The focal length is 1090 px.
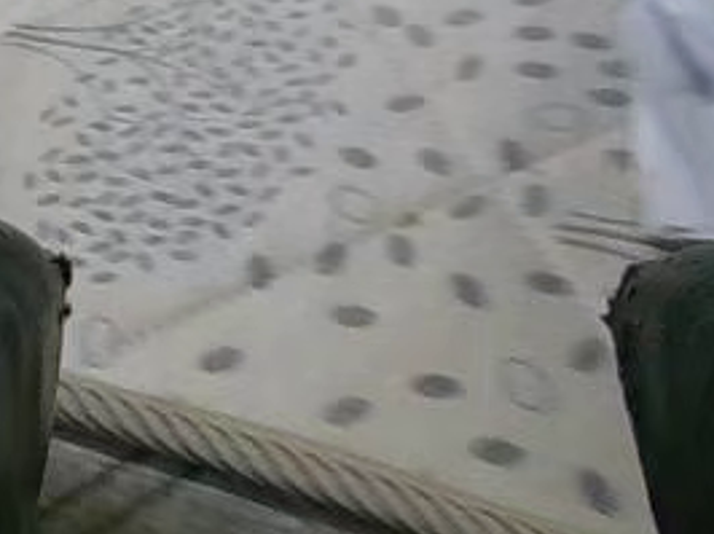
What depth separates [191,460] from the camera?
0.208m

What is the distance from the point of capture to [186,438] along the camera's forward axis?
0.684 ft

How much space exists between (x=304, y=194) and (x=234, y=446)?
2.35 inches

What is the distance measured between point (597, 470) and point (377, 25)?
121 mm

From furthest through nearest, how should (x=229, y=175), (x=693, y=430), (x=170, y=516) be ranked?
(x=229, y=175)
(x=170, y=516)
(x=693, y=430)

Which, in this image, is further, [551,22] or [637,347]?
[551,22]

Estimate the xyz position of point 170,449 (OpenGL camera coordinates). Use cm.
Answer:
(-3.6, -3.5, -20.9)

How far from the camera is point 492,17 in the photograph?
262 millimetres

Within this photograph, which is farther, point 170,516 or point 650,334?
point 170,516

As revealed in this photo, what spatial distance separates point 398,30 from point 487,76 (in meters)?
0.026

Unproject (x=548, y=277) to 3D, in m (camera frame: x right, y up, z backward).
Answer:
(0.039, -0.002, -0.222)

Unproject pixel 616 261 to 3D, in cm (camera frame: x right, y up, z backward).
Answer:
(5.2, 0.1, -22.3)

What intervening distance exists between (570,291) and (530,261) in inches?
0.40

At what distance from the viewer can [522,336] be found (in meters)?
0.215

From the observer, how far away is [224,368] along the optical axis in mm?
216

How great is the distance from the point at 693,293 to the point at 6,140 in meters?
0.197

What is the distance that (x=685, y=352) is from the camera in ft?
0.297

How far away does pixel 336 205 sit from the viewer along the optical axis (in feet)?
0.771

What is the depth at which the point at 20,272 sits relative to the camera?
3.42 inches

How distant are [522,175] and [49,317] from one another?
0.517ft

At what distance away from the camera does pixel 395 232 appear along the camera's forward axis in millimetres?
230

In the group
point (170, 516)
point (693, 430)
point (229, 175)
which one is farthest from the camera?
point (229, 175)

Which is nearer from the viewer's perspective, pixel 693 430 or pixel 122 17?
pixel 693 430
